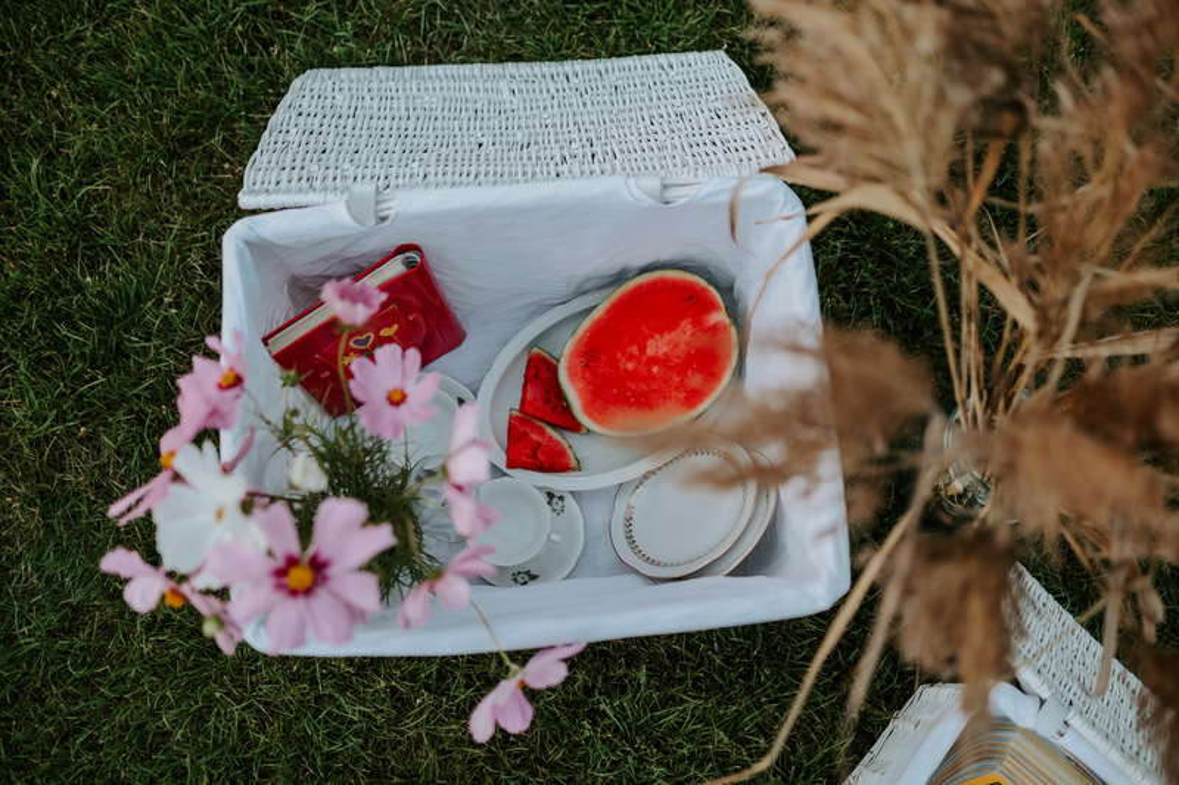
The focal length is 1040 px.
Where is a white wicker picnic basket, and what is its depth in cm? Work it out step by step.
Location: (526, 255)
Endpoints: (380, 69), (800, 613)
Size in pixels = sqrt((800 - 380)**2 + (613 - 69)**2) = 687 px
True size ~ 70.2 cm
Depth = focal length * true size / size in pixels = 1040 * 70.2 / 687 = 106.3 cm
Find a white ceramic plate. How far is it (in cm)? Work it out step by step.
Location: (585, 445)
Endpoints: (509, 342), (624, 480)
Size in pixels = sqrt((624 - 509)**2 + (480 - 342)**2) = 180 px
True size ~ 20.2 cm
Depth = focal length * true size / size in pixels = 1040 * 20.2 / 180 = 116.7 cm
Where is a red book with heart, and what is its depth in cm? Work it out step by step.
Location: (388, 326)
Endpoints: (285, 368), (441, 292)
Size in pixels = sqrt((441 - 285)**2 + (368 - 292)**2) = 174 px
True size ~ 17.4 cm
Depth = focal length * true size / size in pixels = 1040 * 17.4 / 174 = 104.0 cm
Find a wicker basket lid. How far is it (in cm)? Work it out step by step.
Location: (512, 127)
Endpoints: (260, 145), (768, 114)
Size in pixels = sqrt((768 - 260)**2 + (145 - 114)**2) = 509 px
True size ~ 55.2 cm
Depth = focal length * true size / size in pixels = 1040 * 55.2 / 509 = 112.8 cm
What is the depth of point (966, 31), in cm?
63.8
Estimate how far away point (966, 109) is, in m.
0.644
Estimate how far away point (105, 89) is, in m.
1.404
